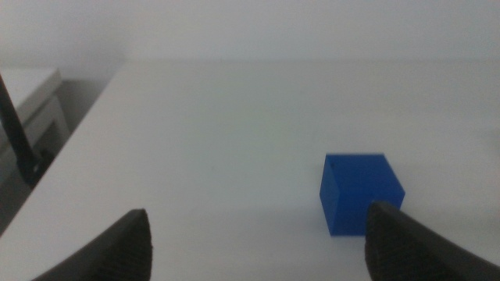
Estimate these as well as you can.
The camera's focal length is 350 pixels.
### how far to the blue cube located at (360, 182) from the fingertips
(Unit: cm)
18 cm

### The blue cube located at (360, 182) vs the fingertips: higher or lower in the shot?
higher

